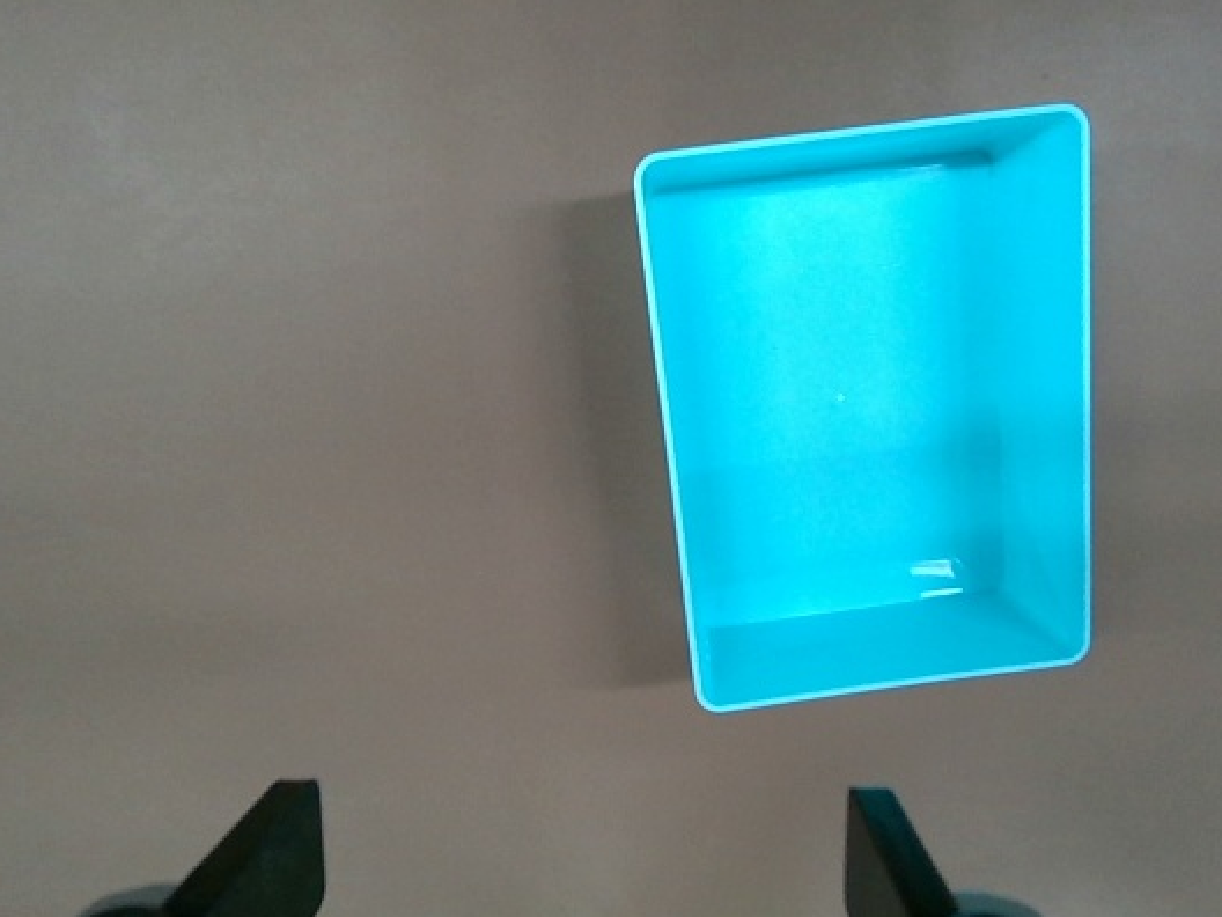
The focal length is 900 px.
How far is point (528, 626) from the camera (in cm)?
62.7
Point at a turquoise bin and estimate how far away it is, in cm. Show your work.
Pixel: (869, 292)
Opposite edges: (664, 434), (1089, 383)
Span in the image = √((1089 - 664)² + (434 - 383)²) = 428 px
True span ≈ 25.8 cm
Depth = focal length × true span / span in the image = 900 × 25.8 / 428 = 54.3 cm
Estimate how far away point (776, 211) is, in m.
0.57
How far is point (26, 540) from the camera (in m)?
0.60
